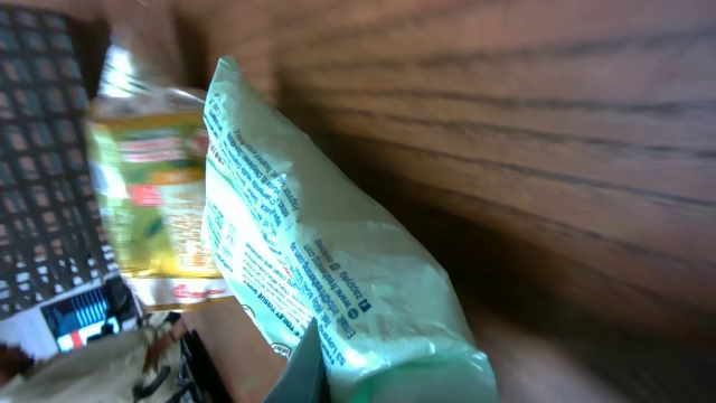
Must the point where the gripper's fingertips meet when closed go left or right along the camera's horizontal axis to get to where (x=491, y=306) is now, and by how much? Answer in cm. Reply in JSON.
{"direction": "right", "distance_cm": 3.4}

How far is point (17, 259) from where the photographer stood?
43.1 cm

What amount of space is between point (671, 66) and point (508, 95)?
2.6 centimetres

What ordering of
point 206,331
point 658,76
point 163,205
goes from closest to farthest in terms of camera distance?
point 658,76
point 163,205
point 206,331

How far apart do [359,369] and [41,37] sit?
52.1 centimetres

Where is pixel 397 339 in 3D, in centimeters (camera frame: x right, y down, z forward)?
(0.8, 2.5, 6.4)

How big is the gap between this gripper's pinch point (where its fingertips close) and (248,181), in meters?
0.049

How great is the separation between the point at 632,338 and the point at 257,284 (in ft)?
0.310

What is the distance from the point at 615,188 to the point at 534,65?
27 mm

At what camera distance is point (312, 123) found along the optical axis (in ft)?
0.435

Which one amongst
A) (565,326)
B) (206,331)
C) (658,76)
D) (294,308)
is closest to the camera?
(658,76)

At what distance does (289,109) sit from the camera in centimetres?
14.3

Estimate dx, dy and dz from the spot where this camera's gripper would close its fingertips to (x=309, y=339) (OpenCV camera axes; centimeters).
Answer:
(-0.9, -0.5, -1.8)

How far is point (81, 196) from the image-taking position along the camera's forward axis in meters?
0.456

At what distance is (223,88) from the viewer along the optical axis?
118 millimetres

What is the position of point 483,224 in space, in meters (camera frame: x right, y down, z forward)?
(0.031, 0.006, 0.086)

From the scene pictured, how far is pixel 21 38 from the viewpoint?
0.383 metres

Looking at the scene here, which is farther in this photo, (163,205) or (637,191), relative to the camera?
(163,205)

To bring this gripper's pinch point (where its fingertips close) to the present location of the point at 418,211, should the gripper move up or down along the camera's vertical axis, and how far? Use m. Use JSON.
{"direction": "up", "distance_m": 0.032}

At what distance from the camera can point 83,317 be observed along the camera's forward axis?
8.144ft

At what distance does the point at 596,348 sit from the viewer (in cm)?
7.2

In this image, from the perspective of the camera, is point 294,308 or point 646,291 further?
point 294,308

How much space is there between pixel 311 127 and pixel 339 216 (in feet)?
0.199

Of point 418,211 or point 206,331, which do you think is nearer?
point 418,211

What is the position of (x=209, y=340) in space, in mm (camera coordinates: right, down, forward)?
(-176, 172, 439)

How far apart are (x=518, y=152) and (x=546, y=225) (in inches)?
0.63

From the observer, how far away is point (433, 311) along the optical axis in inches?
2.67
